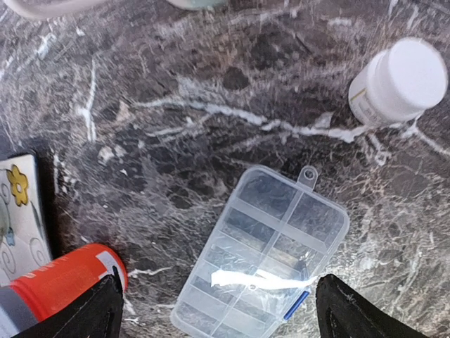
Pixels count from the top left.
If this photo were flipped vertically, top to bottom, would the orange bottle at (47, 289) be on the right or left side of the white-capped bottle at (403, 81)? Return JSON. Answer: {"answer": "left"}
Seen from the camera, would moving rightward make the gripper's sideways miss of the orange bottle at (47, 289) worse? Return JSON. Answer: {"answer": "yes"}
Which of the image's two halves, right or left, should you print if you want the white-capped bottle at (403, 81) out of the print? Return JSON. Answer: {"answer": "left"}
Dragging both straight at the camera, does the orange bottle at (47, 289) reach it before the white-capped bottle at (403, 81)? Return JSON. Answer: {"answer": "no"}
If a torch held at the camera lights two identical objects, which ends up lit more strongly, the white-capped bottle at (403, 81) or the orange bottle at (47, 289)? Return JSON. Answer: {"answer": "the white-capped bottle"}
